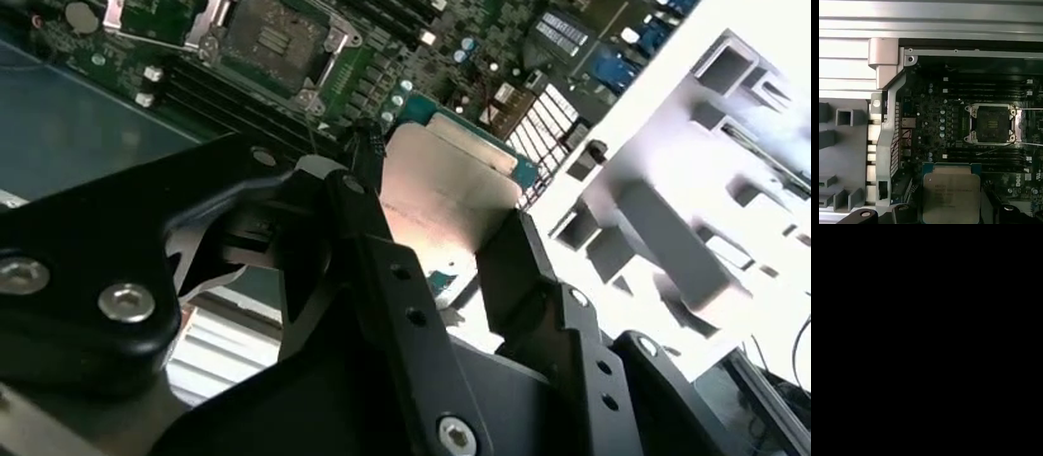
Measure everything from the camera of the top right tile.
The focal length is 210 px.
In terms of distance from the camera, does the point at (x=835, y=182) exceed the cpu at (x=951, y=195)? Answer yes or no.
Yes
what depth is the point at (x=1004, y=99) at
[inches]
14.4 in
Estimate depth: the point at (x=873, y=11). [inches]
15.7 in
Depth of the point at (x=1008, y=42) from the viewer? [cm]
21.9 cm
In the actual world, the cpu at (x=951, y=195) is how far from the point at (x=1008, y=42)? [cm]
16.9 cm
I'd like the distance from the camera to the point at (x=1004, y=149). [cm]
36.6 cm
